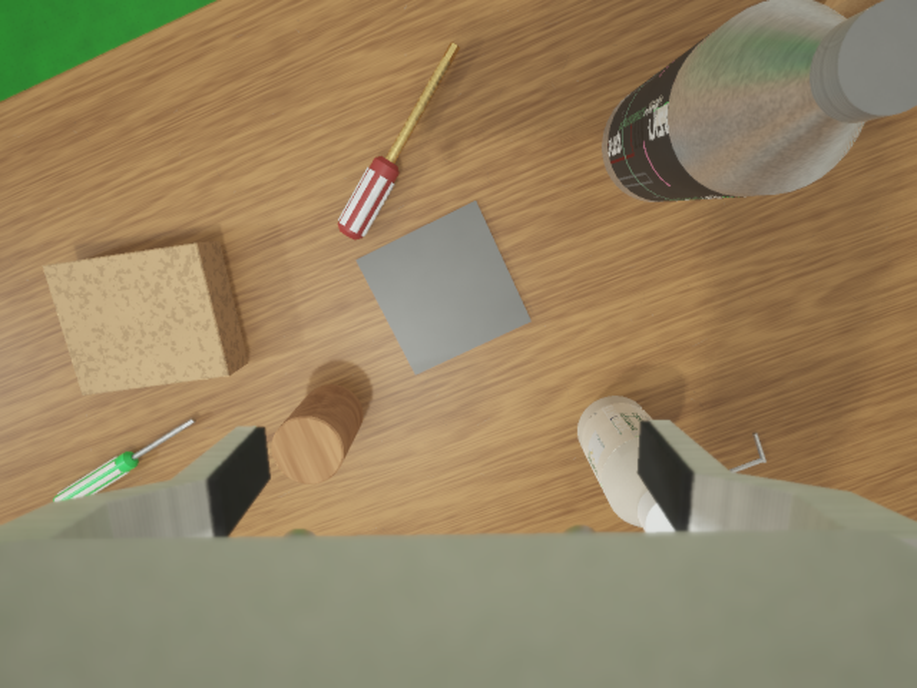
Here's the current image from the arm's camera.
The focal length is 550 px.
Estimate the gripper-frame move that brings the fingertips to the bottle seen at (762, 102). [cm]
Answer:
Estimate: 10.2cm right, 8.7cm up and 8.5cm forward.
Sideways distance, fingertips to the screwdriver seen at (113, 469)? [cm]
Answer:
Should be 23.8cm left.
From what the wrist cam shows, up or down to be dead-on the screwdriver seen at (386, 168)?
Answer:
Up, as the camera sees it.
Which direction and how far sideways to align the fingertips with the bottle seen at (618, 459)? [cm]
Answer:
I'd say 8.6cm right.
